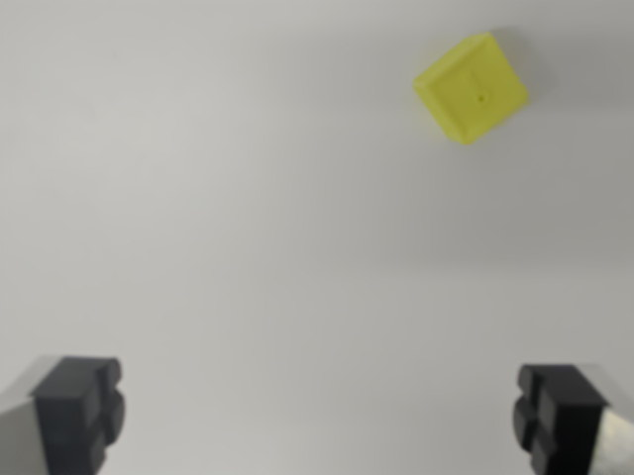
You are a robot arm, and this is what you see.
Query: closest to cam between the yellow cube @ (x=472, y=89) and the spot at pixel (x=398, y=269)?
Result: the yellow cube @ (x=472, y=89)
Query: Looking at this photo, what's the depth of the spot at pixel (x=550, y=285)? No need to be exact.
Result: approx. 0.45 m
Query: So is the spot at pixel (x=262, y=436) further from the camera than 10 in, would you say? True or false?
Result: true
